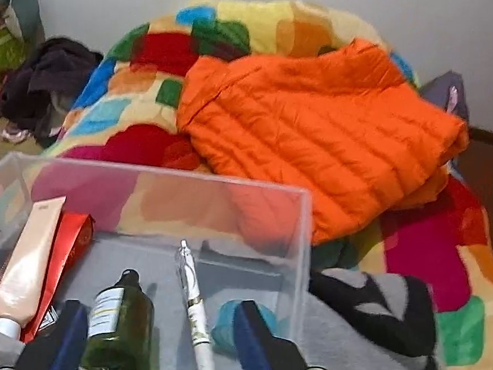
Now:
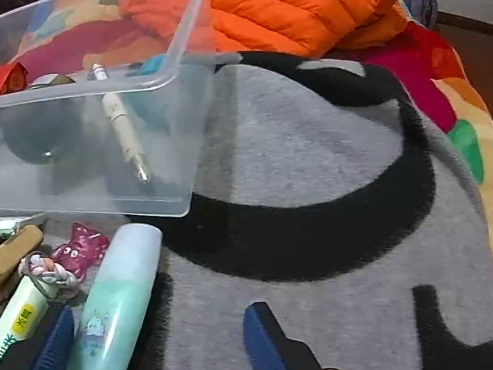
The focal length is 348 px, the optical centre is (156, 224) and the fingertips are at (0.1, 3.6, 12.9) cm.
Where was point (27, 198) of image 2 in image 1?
out of view
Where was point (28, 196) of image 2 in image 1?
out of view
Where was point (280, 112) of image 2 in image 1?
[329, 360]
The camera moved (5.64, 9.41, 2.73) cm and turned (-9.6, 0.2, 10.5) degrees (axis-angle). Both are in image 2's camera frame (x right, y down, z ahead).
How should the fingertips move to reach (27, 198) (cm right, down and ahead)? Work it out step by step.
In image 1: out of view, so can't triangulate
Estimated depth ≈ 16.9 cm
Right of the camera ≈ -6.6 cm
Down from the camera ≈ -1.3 cm
Offset = (right, down, depth) − fingertips = (-6.6, -1.3, 16.9) − (0.1, 3.6, 12.9) = (-6.7, -4.9, 4.0) cm
Would closing now pinch that exact spot? no
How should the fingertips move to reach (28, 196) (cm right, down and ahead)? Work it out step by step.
In image 1: out of view, so can't triangulate
Estimated depth ≈ 16.8 cm
Right of the camera ≈ -6.5 cm
Down from the camera ≈ -1.4 cm
Offset = (right, down, depth) − fingertips = (-6.5, -1.4, 16.8) − (0.1, 3.6, 12.9) = (-6.6, -5.0, 3.9) cm
Would closing now pinch that exact spot? no
